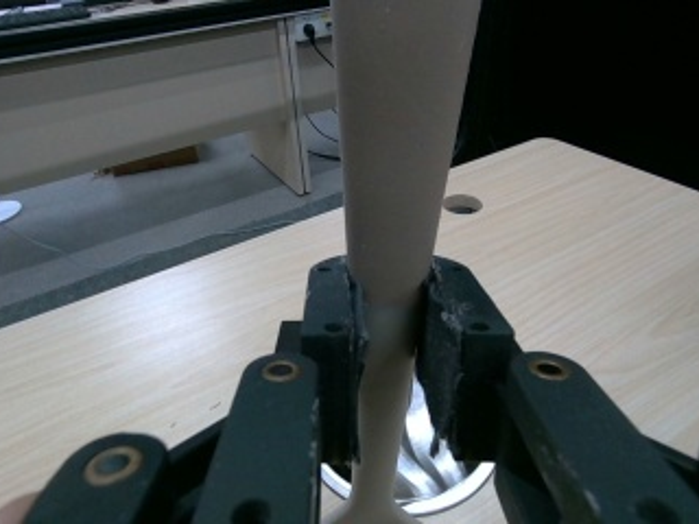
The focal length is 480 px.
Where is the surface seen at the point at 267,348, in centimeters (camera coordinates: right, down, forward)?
(-7.2, 7.6, 41.8)

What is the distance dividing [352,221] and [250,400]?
0.119 feet

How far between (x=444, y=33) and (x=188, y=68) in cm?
158.2

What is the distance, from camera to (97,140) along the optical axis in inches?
56.00

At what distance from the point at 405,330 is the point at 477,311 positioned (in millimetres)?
25

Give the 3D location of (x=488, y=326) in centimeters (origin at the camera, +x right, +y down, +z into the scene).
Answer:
(2.3, 1.1, 7.9)

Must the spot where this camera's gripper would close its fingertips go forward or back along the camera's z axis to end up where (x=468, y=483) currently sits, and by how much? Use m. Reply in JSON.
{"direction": "forward", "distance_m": 0.199}

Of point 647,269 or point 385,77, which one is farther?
point 647,269

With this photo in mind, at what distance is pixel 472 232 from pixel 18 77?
1.319 metres

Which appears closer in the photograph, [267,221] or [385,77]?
[385,77]

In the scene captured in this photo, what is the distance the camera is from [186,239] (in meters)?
1.699

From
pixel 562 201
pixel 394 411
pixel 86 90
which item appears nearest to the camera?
pixel 394 411

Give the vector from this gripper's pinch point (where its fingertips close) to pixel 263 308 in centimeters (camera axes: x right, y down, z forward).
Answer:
(-9.3, 3.8, 34.8)

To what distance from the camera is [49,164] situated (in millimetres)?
1388

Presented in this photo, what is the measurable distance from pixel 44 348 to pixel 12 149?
1.181 metres

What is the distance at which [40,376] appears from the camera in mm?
403

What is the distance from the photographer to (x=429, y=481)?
0.315 m

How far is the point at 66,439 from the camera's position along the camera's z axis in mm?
350

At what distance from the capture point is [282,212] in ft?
5.938

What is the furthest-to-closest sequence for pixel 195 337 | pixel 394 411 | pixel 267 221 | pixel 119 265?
pixel 267 221 > pixel 119 265 > pixel 195 337 > pixel 394 411

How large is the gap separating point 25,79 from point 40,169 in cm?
25.3

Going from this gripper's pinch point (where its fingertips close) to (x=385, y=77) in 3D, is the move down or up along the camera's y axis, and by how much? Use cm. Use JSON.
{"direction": "up", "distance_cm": 3.3}

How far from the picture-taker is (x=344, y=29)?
0.064 m

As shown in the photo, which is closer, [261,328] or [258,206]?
[261,328]

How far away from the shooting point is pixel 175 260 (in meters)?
1.589

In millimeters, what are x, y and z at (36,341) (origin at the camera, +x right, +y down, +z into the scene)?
(-294, 75, 440)

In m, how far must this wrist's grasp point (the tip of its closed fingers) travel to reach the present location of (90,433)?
0.338
